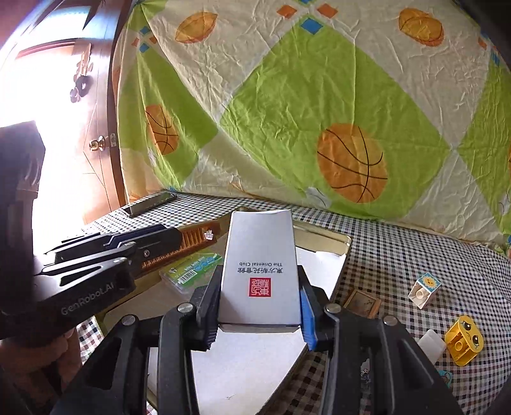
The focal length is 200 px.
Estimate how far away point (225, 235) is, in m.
0.325
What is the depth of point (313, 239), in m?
0.293
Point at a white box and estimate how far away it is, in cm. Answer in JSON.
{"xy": [259, 296], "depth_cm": 9.2}
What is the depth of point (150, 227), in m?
0.150
